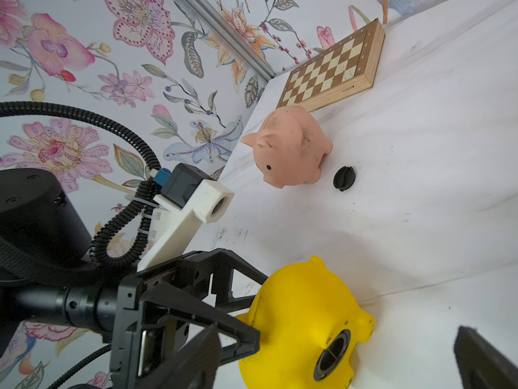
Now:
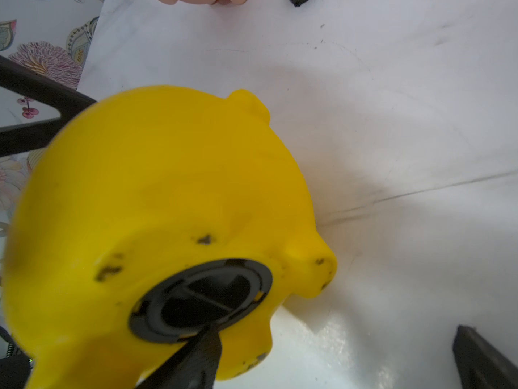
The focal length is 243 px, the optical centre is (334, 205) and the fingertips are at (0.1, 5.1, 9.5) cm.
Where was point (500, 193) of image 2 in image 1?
[430, 294]
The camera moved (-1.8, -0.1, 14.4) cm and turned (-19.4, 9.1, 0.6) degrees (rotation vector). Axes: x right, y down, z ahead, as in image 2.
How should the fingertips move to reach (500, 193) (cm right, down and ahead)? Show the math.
In image 1: (430, 294)
Lens distortion: small
Without the rotation = (430, 294) rotated by (19.4, -9.1, -0.6) degrees = (384, 205)
Parallax in x = 384 - 500 = -116 px
Pixels from centre = 384 - 334 = 50 px
Depth = (focal length · move right - pixels from centre · move ahead) / parallax = (243 · (-1.8) - 50 · 14.4) / (-116) = (-437.4 - 720) / (-116) = -1157.4 / (-116) = 10.0 cm
Right of the camera = (x - centre x) · depth / focal length = (500 - 334) · 10.0 / 243 = 6.8 cm
Down from the camera = (y - centre y) · depth / focal length = (193 - 205) · 10.0 / 243 = -0.5 cm
From the fingertips = (right, down, depth) - fingertips = (6.8, -0.5, 10.0) - (0.1, 5.1, 9.5) = (6.7, -5.6, 0.5) cm
Would the fingertips close on that exact spot? no
